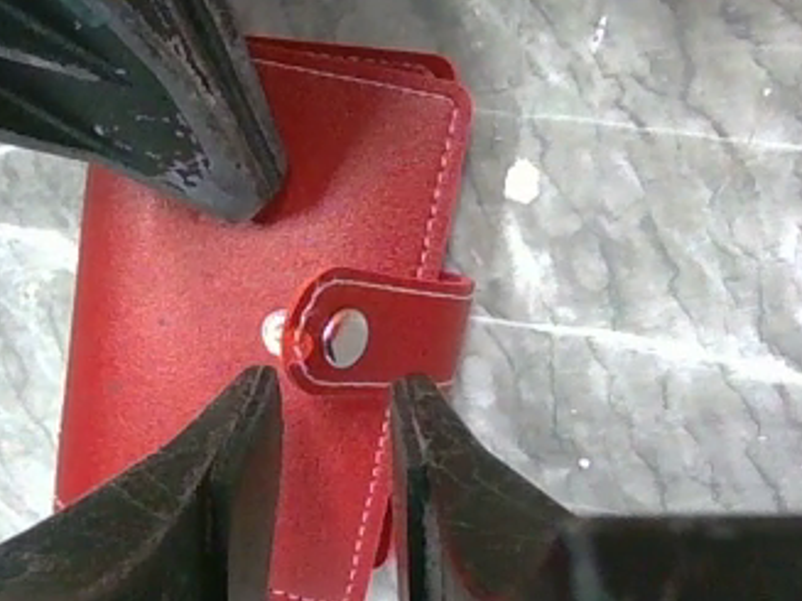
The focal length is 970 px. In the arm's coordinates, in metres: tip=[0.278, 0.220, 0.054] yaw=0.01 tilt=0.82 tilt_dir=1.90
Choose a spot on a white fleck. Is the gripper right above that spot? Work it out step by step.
White fleck: at (526, 185)
Spot straight below the gripper: (361, 372)
Error right in the picture: about 0.018 m
Error up in the picture: about 0.029 m
Picture right, in the arm's axes = (cos(yaw), sin(yaw)) = (cos(0.01), sin(0.01)) = (1.000, 0.010)
Picture up, in the arm's axes = (-sin(yaw), cos(yaw)) = (-0.010, 1.000)
Move = error right * picture right + error up * picture up = 0.018 * (1.000, 0.010) + 0.029 * (-0.010, 1.000) = (0.018, 0.029) m
Goal = tip + move = (0.278, 0.220) + (0.018, 0.029) = (0.296, 0.249) m
Distance to move = sqrt(0.018^2 + 0.029^2) = 0.034 m
Lined up (within 0.02 m)? 0.034 >= 0.02, so no
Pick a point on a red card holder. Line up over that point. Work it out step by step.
Red card holder: at (329, 288)
Spot straight below the gripper: (361, 372)
Error right in the picture: about -0.005 m
Error up in the picture: about 0.014 m
Picture right, in the arm's axes = (cos(yaw), sin(yaw)) = (cos(0.01), sin(0.01)) = (1.000, 0.010)
Picture up, in the arm's axes = (-sin(yaw), cos(yaw)) = (-0.010, 1.000)
Move = error right * picture right + error up * picture up = -0.005 * (1.000, 0.010) + 0.014 * (-0.010, 1.000) = (-0.005, 0.014) m
Goal = tip + move = (0.278, 0.220) + (-0.005, 0.014) = (0.273, 0.234) m
Distance to move = sqrt((-0.005)^2 + 0.014^2) = 0.015 m
Lined up to begin with (within 0.02 m)? 0.015 < 0.02, so yes
